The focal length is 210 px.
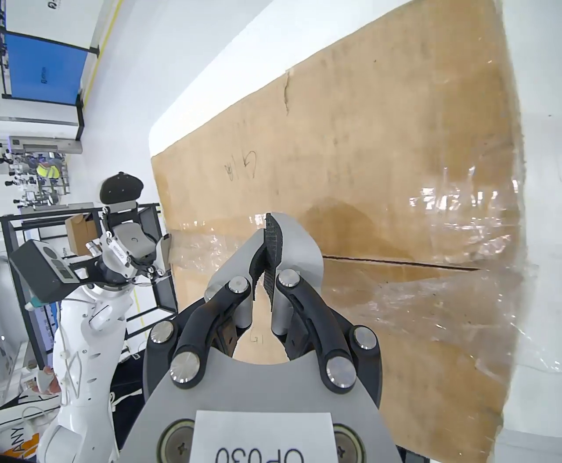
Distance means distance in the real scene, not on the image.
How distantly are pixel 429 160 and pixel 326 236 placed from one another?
69 millimetres

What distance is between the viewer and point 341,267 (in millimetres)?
134

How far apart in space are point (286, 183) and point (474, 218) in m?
0.106

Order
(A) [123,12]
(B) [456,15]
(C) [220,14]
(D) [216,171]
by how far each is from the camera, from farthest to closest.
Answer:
(A) [123,12], (C) [220,14], (D) [216,171], (B) [456,15]

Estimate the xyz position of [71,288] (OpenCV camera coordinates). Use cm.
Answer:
(-22.5, 7.3, 22.6)

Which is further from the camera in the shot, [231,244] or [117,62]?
[117,62]

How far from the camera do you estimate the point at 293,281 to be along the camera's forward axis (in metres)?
0.076

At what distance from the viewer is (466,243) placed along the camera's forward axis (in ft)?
0.303

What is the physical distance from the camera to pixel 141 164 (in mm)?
2086

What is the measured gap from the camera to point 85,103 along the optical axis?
291.7cm

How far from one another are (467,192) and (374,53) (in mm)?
83

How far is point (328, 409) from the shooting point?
0.185ft

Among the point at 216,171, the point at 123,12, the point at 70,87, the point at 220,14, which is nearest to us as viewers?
the point at 216,171

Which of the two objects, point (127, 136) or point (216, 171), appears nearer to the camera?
point (216, 171)

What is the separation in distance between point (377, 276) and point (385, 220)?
33 mm

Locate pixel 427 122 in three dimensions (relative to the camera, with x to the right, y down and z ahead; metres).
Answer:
(0.074, -0.048, 0.094)

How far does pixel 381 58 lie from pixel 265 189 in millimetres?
105

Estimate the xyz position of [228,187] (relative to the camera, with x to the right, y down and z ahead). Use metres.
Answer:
(-0.039, -0.032, 0.190)

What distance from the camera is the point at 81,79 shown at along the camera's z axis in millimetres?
2746

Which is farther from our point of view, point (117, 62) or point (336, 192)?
point (117, 62)

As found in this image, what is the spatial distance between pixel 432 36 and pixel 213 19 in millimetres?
1675

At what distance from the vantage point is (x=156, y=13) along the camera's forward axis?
155.4cm

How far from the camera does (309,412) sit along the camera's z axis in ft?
0.183
